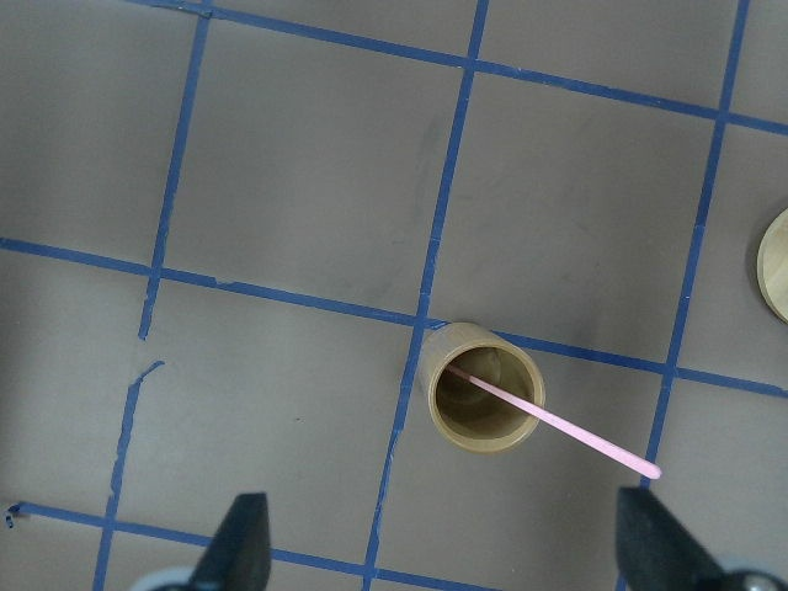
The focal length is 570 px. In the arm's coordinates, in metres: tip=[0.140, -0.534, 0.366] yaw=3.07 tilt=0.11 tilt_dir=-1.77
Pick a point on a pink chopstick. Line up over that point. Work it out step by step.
Pink chopstick: at (603, 446)
Where the gripper would land: (406, 364)
Gap right in the image ≈ 0.117 m
Gap up in the image ≈ -0.034 m
Image right, in the arm's axes = (cos(yaw), sin(yaw)) = (cos(3.07), sin(3.07)) = (-0.997, 0.072)
Image up, in the arm's axes = (-sin(yaw), cos(yaw)) = (-0.072, -0.997)
Move = gap right × image right + gap up × image up = 0.117 × (-0.997, 0.072) + (-0.034) × (-0.072, -0.997) = (-0.114, 0.042) m
Target = tip + move = (0.140, -0.534) + (-0.114, 0.042) = (0.026, -0.492) m
Length of the move = √((-0.114)² + 0.042²) = 0.121 m
Already lined up (within 0.02 m)? 0.121 ≥ 0.02, so no
